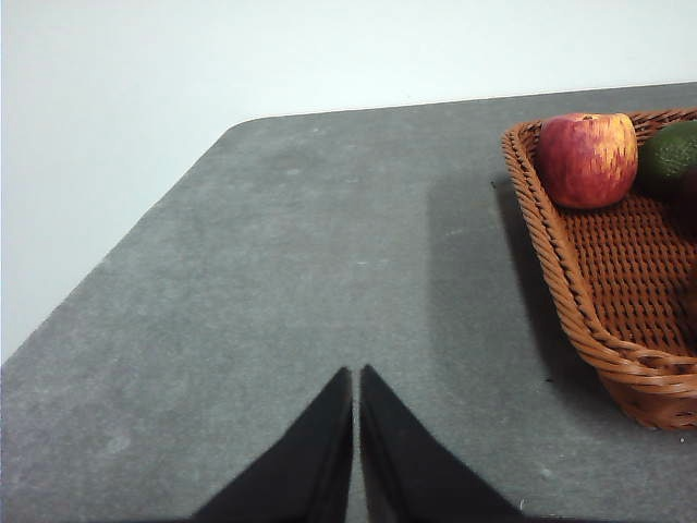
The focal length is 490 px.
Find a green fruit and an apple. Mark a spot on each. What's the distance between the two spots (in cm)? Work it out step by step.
Green fruit: at (669, 153), depth ≈ 35.6 cm
Apple: at (586, 151), depth ≈ 34.4 cm
Offset in the image plane ≈ 6.5 cm
Depth offset = 35.6 - 34.4 = 1.2 cm
Total distance = √(offset in the image plane² + depth offset²) = √(6.5² + 1.2²) = 6.6 cm
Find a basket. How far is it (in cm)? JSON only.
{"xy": [615, 262], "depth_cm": 32.4}
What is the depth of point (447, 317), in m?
0.314
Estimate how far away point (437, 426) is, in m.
0.246
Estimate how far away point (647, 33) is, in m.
0.627
